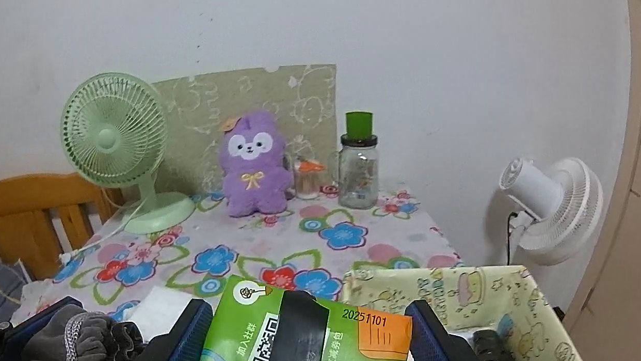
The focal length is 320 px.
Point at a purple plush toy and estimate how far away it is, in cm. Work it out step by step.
Pixel: (254, 183)
Edges: (222, 167), (282, 160)
Span in pixels = √((282 − 222)² + (167 − 160)²) = 60 px
True span ≈ 12.4 cm
Distance = focal length × true span ÷ span in pixels = 320 × 12.4 ÷ 60 = 66.1 cm
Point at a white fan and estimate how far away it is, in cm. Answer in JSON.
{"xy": [561, 202], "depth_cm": 58.2}
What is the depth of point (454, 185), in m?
0.786
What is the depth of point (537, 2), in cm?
53.8
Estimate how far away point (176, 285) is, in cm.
44.4
